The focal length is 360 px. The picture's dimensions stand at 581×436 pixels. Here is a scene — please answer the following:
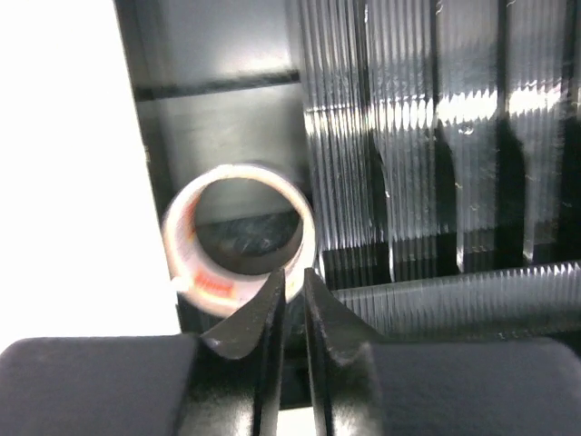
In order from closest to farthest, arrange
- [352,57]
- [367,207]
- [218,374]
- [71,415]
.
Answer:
[71,415] → [218,374] → [352,57] → [367,207]

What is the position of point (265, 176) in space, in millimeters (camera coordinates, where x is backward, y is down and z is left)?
(-202, -26, 18)

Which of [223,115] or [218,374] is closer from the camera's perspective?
[218,374]

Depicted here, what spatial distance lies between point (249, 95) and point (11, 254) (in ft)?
0.610

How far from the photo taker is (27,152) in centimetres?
21.5

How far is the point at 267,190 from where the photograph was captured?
23.0 cm

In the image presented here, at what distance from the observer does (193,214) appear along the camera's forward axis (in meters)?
0.231

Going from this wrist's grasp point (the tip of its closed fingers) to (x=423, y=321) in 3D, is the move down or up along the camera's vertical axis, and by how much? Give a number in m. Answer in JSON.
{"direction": "down", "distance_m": 0.052}

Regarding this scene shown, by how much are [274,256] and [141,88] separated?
0.435 feet

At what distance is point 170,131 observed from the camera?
22.1 centimetres

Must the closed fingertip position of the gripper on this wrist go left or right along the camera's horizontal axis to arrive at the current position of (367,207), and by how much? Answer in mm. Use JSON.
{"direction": "right", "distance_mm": 47}

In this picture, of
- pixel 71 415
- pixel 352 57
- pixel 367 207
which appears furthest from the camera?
pixel 367 207

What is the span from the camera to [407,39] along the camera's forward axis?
0.209 meters

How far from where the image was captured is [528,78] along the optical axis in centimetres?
21.6

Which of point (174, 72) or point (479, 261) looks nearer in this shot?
point (174, 72)

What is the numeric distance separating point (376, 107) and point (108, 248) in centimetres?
19.5

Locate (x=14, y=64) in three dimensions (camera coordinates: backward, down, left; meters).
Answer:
(-0.203, -0.091, 0.163)

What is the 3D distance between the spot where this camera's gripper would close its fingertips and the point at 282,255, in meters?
0.092

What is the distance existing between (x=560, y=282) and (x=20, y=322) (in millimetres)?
380

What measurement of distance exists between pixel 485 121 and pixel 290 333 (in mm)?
190

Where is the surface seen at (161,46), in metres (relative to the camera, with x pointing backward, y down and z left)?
(-0.209, -0.104, 0.081)

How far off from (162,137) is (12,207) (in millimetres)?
106

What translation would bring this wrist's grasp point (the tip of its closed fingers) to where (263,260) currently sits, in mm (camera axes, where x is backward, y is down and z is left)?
(-93, 7, 22)

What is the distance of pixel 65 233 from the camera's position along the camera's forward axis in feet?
0.748

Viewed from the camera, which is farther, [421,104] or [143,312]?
[143,312]

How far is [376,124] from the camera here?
0.723 ft

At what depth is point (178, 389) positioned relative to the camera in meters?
0.038
